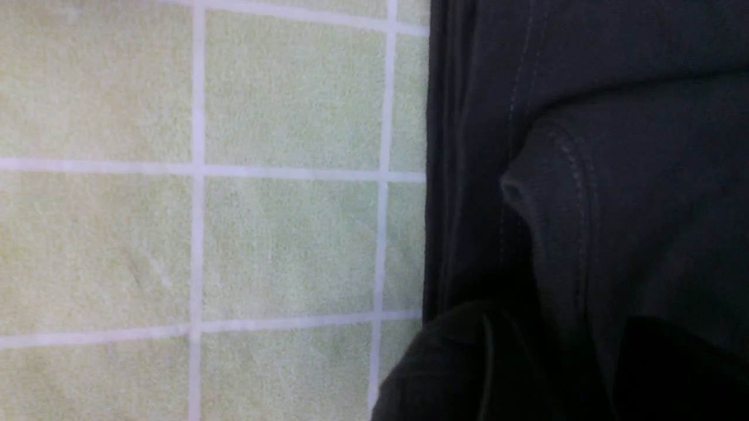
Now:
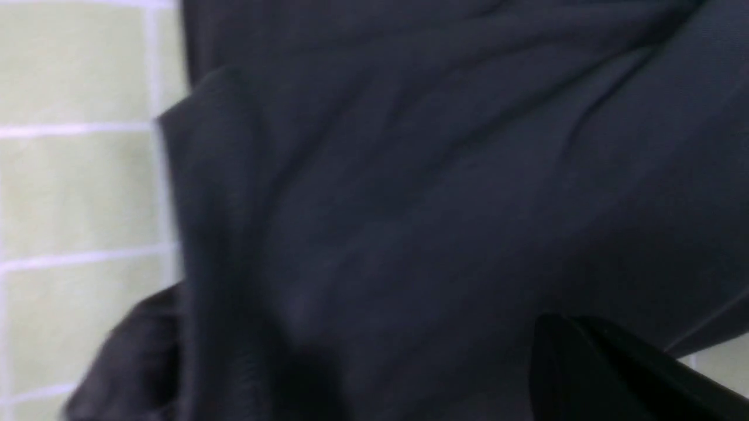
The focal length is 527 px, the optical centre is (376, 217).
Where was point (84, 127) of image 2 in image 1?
[308, 173]
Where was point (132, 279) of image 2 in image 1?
[334, 351]
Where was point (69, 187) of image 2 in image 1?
[285, 242]
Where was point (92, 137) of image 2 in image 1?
[315, 184]
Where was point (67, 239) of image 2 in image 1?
[275, 301]
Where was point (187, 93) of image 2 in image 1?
[420, 140]
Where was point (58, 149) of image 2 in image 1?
[278, 197]
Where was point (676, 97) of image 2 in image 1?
out of view
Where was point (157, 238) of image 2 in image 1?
[365, 306]
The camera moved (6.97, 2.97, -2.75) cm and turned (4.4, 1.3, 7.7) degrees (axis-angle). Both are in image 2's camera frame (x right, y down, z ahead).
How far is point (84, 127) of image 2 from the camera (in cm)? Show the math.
Same point in image 1: (308, 173)
Lens distortion: small
With the camera's turn undone = (308, 173) rotated by (-4.4, -1.3, -7.7) degrees = (293, 224)
Disparity in x = 293 - 84 = 209 px
Pixels from centre = 293 - 376 = -83 px
Depth = (focal length · move right - pixels from centre · move ahead) / disparity = (527 · 6.97 - (-83) · (-2.75)) / 209 = (3673.19 - 228.25) / 209 = 3444.94 / 209 = 16.5 cm
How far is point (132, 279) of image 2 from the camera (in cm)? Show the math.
Same point in image 1: (334, 351)
Lens distortion: small
With the camera's turn undone = (334, 351) rotated by (-4.4, -1.3, -7.7) degrees = (342, 401)
Disparity in x = 342 - 132 = 210 px
Pixels from centre = 342 - 376 = -34 px
Depth = (focal length · move right - pixels from centre · move ahead) / disparity = (527 · 6.97 - (-34) · (-2.75)) / 210 = (3673.19 - 93.5) / 210 = 3579.69 / 210 = 17.0 cm
